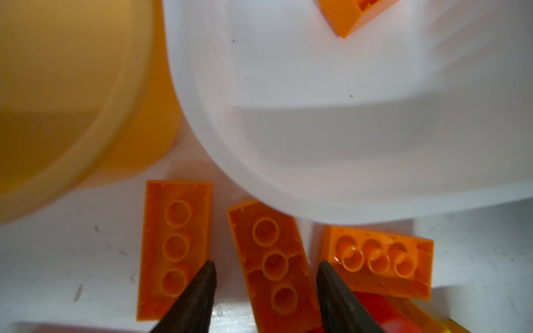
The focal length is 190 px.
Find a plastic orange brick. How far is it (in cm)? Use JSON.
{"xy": [175, 255], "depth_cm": 9.6}
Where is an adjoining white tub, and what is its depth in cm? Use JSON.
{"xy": [380, 125], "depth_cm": 12.2}
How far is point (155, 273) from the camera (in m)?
0.094
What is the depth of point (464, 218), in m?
0.128
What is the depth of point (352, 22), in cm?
10.9
